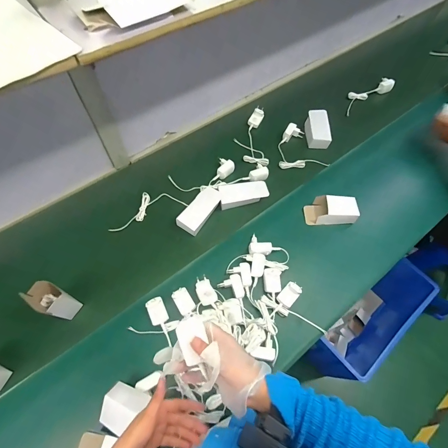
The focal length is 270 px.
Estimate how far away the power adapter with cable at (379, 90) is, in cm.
106.3
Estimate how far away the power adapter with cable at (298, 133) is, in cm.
90.9
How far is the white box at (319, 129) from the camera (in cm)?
94.5
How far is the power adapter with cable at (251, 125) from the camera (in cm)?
91.6
